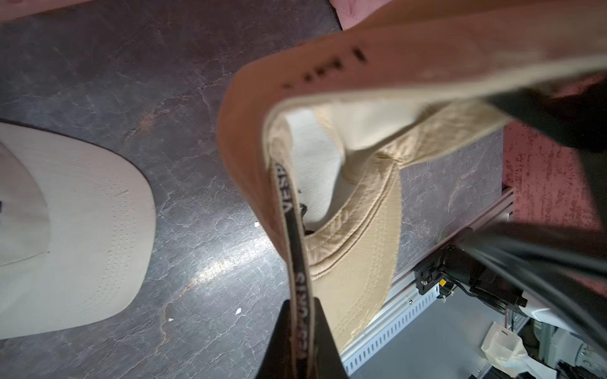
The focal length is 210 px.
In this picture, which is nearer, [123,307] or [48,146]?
[48,146]

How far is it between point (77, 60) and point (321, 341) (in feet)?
0.93

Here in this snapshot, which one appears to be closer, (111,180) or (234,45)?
(111,180)

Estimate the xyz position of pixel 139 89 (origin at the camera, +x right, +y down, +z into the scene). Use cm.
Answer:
(-16.0, -9.1, 21.1)

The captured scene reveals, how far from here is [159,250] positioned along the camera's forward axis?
0.24 metres

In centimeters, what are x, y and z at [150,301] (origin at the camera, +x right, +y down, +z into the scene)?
(-17.3, 12.2, 24.5)

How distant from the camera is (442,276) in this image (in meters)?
0.48

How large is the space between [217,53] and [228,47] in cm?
1.4

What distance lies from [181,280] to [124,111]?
18.3 centimetres

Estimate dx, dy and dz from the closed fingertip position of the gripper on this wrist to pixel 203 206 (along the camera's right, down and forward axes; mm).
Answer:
(-116, -31, 158)

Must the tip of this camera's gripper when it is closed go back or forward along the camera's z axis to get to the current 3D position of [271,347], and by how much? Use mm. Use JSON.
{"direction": "back", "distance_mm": 27}

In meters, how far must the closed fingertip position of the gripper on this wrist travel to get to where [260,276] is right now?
0.22

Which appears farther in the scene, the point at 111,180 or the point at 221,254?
the point at 221,254

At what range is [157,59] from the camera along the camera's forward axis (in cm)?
21.3

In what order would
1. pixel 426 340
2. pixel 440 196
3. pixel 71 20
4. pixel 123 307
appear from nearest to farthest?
1. pixel 71 20
2. pixel 123 307
3. pixel 440 196
4. pixel 426 340

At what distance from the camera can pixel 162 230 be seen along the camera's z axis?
9.40 inches

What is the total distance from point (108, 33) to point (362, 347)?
56.4 centimetres

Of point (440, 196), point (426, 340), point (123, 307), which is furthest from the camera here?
point (426, 340)

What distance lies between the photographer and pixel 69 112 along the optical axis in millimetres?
192

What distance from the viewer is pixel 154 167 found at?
0.743ft

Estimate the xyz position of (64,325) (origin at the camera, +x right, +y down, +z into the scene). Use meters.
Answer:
(-0.235, 0.128, 0.211)

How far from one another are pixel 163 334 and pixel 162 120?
23.4cm

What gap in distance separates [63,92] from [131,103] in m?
0.05

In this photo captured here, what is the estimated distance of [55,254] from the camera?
18.7 cm

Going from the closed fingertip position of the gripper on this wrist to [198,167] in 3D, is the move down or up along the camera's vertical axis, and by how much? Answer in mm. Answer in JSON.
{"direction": "up", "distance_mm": 72}

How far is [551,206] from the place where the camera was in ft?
1.79

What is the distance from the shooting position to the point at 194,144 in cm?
23.9
